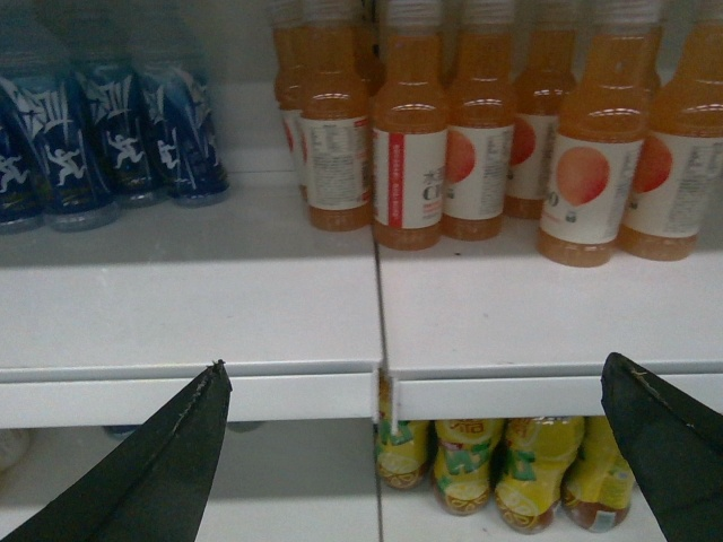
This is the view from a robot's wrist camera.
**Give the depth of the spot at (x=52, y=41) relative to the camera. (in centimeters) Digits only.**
39.2

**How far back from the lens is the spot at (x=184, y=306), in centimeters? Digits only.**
33.7

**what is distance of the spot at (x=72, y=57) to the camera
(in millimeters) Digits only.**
413

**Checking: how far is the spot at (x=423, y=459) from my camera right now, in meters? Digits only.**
0.502

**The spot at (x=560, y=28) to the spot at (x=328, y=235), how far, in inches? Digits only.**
10.9

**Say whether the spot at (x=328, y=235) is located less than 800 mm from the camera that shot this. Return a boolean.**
True

